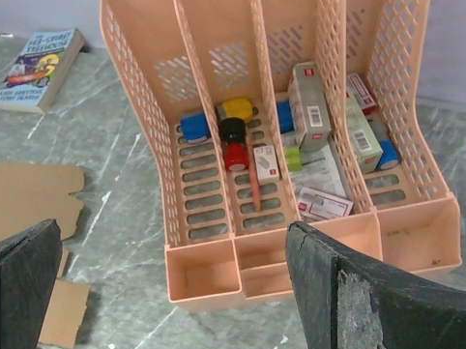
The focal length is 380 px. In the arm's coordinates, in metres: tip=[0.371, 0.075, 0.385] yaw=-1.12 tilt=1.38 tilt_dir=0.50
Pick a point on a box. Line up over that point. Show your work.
Box: at (309, 110)
Where the gripper would land: (261, 335)
Offset right in the image ~ 0.096 m
Offset up in the image ~ 0.274 m
Image right, in the arm's axes = (cos(yaw), sin(yaw)) = (cos(-1.12), sin(-1.12)) = (0.436, -0.900)
Image up, in the arm's axes = (-sin(yaw), cos(yaw)) = (0.900, 0.436)
Move = offset right * image right + offset up * image up = 0.096 * (0.436, -0.900) + 0.274 * (0.900, 0.436) = (0.288, 0.033) m
New position = tip + move = (0.371, 0.075) + (0.288, 0.033) = (0.659, 0.108) m
Length of the move = sqrt(0.288**2 + 0.033**2) = 0.290 m
Lined up to begin with (within 0.02 m)? 0.290 >= 0.02, so no
